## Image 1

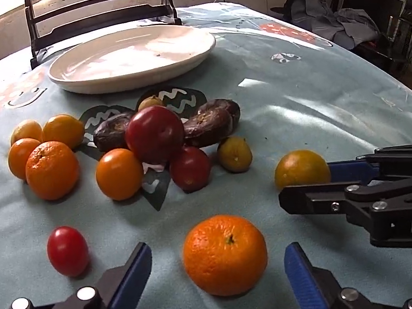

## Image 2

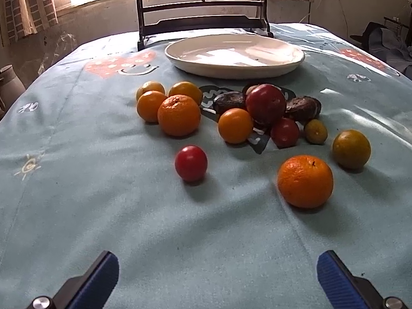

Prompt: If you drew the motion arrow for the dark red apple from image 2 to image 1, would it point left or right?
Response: left

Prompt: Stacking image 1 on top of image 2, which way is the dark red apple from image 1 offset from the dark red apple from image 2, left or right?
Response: left

